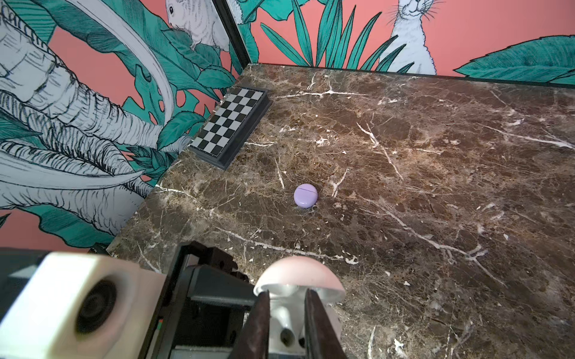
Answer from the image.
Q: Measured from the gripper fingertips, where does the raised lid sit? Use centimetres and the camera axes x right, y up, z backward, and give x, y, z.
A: (0.8, 0.9, -0.9)
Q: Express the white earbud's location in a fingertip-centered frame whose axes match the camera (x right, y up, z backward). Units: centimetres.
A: (0.1, -1.3, -0.8)
